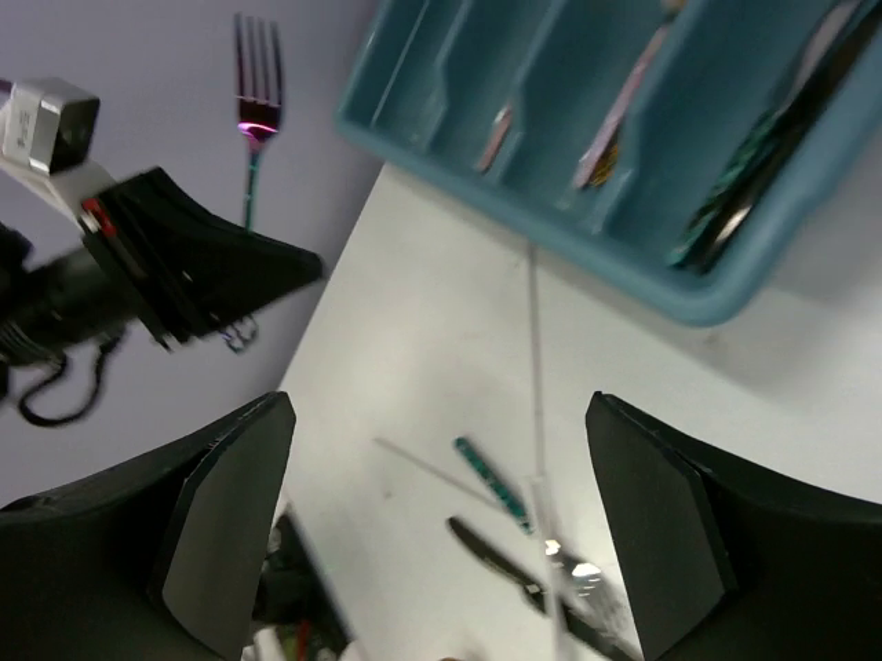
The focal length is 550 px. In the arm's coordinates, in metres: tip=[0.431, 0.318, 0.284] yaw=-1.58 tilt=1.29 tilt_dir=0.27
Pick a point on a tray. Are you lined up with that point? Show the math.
Tray: at (579, 249)
Going straight down, the gripper lands at: (748, 461)
Gap right in the picture ~ -0.053 m
Gap up in the picture ~ 0.133 m
Picture right, in the arm's axes = (cos(yaw), sin(yaw)) = (cos(-1.58), sin(-1.58)) = (-0.009, -1.000)
Picture up, in the arm's axes = (-sin(yaw), cos(yaw)) = (1.000, -0.009)
Move = gap right * picture right + gap up * picture up = -0.053 * (-0.009, -1.000) + 0.133 * (1.000, -0.009) = (0.133, 0.052) m
New position = tip + move = (0.431, 0.318) + (0.133, 0.052) = (0.564, 0.370) m
Length of the move = sqrt(0.133**2 + 0.052**2) = 0.143 m
Lined up (within 0.02 m)? 0.143 >= 0.02, so no
